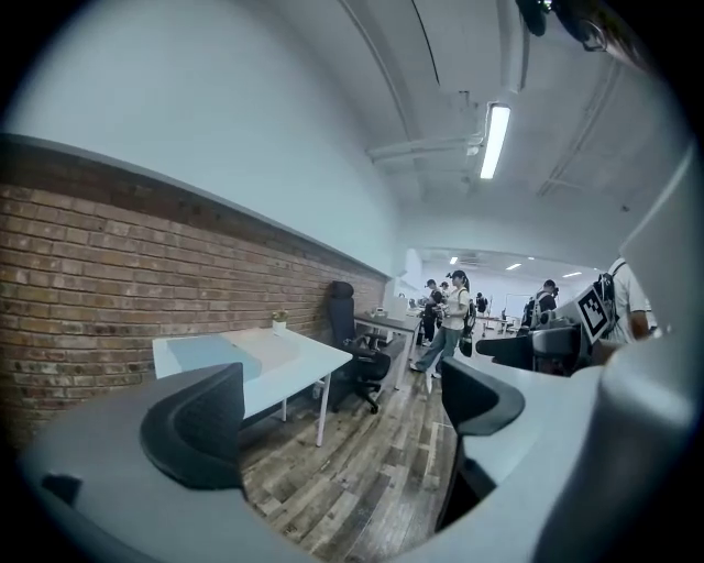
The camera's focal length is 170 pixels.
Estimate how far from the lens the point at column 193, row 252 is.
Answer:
24.3 in
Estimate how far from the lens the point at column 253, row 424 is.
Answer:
34.5 in
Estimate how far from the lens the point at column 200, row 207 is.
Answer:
24.0 in
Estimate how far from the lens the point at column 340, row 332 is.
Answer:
58.4 in
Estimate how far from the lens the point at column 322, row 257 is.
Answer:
59.0 in
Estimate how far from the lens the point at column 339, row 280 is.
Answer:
70.3 in
